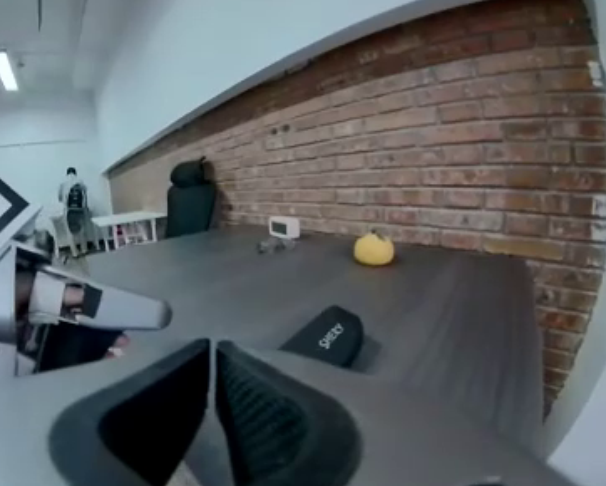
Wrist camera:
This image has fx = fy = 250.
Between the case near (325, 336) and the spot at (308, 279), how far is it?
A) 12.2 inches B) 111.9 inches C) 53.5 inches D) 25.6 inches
A)
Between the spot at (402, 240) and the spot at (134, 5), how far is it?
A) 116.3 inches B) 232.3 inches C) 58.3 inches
A)
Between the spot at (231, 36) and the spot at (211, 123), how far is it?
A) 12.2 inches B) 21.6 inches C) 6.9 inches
B)
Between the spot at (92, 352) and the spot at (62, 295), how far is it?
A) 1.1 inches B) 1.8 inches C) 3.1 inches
B)
